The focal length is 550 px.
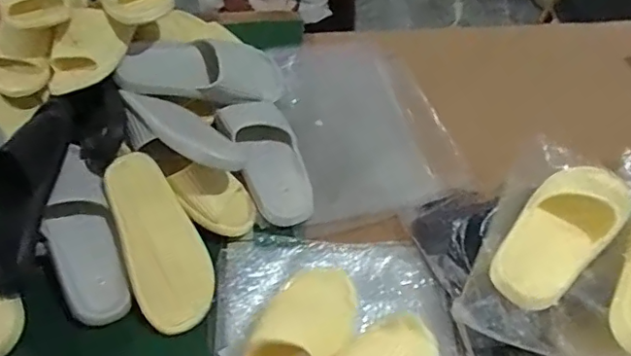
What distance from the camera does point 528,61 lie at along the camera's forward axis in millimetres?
943

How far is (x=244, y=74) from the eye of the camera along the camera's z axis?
86.9 cm

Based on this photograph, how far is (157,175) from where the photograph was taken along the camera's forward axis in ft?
2.50

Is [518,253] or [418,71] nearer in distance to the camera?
[518,253]

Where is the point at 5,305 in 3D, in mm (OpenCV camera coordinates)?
(-381, 157, 673)

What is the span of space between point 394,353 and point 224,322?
26.0 cm

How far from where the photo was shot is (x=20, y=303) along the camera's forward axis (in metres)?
0.68

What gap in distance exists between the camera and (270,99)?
2.928 feet

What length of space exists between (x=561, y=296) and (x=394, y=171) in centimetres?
31.6

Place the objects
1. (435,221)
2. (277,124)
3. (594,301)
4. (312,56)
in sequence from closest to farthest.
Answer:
(594,301)
(435,221)
(277,124)
(312,56)

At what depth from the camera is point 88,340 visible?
726mm

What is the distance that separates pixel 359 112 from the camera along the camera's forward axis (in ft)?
3.01

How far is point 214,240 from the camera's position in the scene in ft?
2.53

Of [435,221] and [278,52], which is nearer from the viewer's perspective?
[435,221]

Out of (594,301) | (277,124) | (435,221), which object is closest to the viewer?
(594,301)

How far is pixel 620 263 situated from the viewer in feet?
2.04

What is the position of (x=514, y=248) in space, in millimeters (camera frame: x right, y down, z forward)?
(228, 80, 627)

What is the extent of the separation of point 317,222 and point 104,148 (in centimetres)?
32.2

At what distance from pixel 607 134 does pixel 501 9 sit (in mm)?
1189

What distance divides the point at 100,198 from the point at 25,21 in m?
0.27

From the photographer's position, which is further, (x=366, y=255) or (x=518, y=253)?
(x=366, y=255)

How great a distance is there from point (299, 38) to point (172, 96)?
0.30 metres

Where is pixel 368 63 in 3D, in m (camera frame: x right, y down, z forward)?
(0.093, -0.202, 0.969)
